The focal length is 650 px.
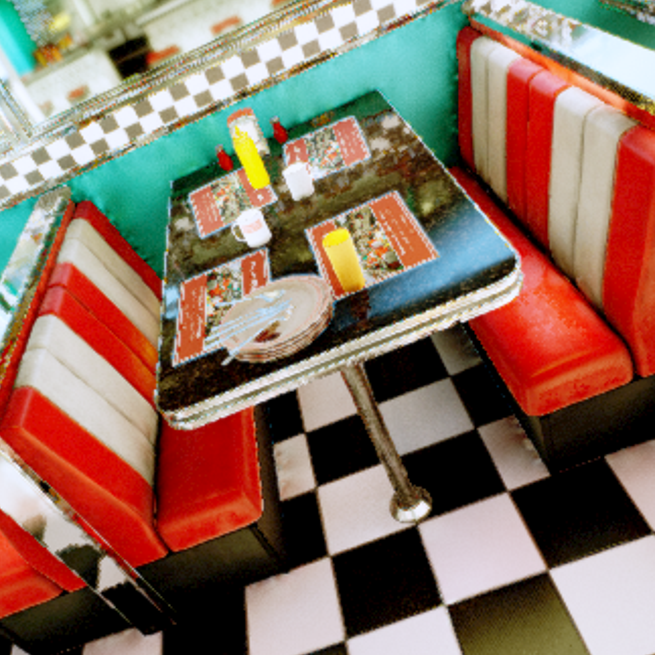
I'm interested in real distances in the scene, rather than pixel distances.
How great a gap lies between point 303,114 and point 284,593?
80.6 inches

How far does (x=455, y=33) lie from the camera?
2.96 metres

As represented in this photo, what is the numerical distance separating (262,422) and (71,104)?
157 cm

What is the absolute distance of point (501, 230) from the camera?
8.60 ft

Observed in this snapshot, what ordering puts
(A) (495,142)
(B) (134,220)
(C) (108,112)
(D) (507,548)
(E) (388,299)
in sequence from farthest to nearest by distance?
1. (B) (134,220)
2. (C) (108,112)
3. (A) (495,142)
4. (D) (507,548)
5. (E) (388,299)

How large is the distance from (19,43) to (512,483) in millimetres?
2559

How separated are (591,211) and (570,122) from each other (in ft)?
0.88

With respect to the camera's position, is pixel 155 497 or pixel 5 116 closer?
pixel 155 497

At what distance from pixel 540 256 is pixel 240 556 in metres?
1.51

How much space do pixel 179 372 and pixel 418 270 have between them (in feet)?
2.33

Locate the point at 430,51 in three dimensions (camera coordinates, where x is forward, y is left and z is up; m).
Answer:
(2.98, -0.44, 1.16)

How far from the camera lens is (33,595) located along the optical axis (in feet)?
6.85

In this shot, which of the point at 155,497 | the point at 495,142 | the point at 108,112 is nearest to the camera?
the point at 155,497

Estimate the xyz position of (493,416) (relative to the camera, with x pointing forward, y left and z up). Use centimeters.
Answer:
(249, -64, -36)

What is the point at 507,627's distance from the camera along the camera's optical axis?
1817mm

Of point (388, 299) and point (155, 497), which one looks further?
point (155, 497)

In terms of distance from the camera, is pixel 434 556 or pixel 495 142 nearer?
pixel 434 556

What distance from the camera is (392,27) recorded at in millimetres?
2886

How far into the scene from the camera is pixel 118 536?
78.7 inches

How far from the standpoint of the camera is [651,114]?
169 centimetres

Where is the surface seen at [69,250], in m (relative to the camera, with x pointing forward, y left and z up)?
(2.62, 1.02, 0.29)

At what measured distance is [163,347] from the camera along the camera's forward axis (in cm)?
194

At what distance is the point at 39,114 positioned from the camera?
2.89 meters
